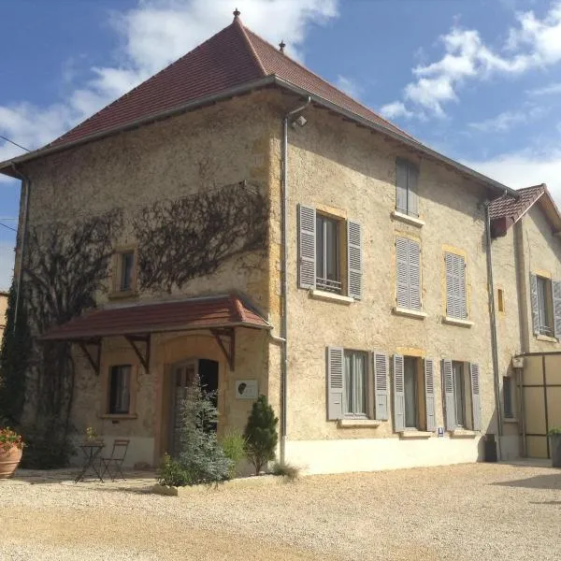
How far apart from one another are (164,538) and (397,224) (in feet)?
33.0

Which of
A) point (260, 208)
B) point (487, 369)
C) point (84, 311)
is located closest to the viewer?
point (260, 208)

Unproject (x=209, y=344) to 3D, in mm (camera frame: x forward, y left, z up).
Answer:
(12422, 1234, -1119)

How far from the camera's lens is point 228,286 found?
12547 mm

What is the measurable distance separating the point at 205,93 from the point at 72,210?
417cm

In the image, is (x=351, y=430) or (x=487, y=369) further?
(x=487, y=369)

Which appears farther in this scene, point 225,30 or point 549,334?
point 549,334

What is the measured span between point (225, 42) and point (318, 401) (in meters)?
8.20

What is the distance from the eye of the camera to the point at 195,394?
10.6 m

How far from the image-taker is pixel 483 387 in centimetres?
1717

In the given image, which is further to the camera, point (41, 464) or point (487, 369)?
point (487, 369)

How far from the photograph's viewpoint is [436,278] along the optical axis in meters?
16.2

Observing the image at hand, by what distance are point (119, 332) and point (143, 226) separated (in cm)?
264

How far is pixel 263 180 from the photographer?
493 inches

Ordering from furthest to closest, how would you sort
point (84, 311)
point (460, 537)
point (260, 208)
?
1. point (84, 311)
2. point (260, 208)
3. point (460, 537)

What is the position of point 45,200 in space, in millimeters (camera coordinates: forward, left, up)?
(16188, 5356, 1821)

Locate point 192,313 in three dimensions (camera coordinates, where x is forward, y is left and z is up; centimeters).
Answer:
(1193, 148, -56)

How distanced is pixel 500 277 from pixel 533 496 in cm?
926

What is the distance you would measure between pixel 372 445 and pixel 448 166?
6953mm

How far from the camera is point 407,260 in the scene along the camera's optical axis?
50.4 feet

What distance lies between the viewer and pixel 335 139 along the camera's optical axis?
1395cm

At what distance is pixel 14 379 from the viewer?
50.4 feet

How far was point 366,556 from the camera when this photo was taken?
6141 millimetres
